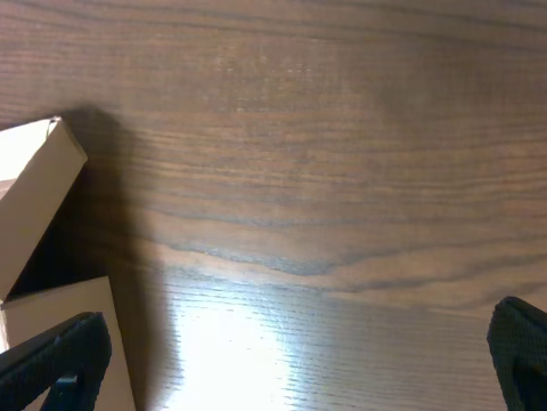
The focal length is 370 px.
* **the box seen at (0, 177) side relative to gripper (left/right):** left
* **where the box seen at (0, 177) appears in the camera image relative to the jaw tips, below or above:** above
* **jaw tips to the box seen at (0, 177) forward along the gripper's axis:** 21.9 cm
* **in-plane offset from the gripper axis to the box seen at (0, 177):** 24.5 cm left, 3.8 cm down
